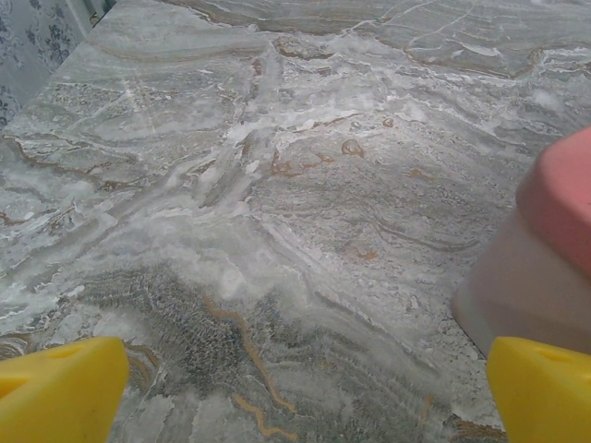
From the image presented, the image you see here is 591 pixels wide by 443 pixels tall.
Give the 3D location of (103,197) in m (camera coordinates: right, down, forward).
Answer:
(-0.103, -0.013, 0.195)

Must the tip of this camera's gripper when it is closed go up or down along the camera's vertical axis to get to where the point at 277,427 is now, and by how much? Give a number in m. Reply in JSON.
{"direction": "down", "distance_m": 0.039}

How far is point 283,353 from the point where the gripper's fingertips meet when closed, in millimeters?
53

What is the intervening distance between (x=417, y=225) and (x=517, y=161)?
0.250 feet

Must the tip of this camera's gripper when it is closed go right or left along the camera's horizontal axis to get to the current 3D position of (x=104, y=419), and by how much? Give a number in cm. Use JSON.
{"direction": "left", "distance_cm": 4.7}

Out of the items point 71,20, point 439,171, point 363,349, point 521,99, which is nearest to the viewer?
point 363,349

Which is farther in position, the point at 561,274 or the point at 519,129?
the point at 519,129

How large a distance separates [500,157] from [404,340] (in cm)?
12.5

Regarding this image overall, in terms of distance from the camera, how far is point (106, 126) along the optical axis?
23.1 cm

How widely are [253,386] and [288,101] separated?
0.177 meters

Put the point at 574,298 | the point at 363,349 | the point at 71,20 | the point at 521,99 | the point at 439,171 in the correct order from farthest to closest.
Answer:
the point at 71,20, the point at 521,99, the point at 439,171, the point at 363,349, the point at 574,298

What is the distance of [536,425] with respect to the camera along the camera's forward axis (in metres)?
0.075

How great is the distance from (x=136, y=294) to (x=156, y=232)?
3.4 cm

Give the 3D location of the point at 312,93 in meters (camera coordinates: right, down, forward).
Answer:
(0.013, -0.087, 0.245)

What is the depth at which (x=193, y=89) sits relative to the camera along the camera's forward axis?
253mm

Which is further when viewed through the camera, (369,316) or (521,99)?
(521,99)

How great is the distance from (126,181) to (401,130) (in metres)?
0.163

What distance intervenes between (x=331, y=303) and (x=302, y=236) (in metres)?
0.037

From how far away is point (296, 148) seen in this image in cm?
21.3

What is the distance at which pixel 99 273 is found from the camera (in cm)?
16.7

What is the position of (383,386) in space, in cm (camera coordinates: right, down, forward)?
(3.4, 6.2, 13.5)

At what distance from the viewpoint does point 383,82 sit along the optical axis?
249 millimetres

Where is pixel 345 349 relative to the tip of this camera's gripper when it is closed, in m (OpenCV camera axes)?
(0.019, 0.016, 0.050)

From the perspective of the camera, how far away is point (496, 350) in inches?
3.49

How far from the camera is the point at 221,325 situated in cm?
15.1

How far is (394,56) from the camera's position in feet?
0.883

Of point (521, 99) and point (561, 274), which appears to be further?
point (521, 99)
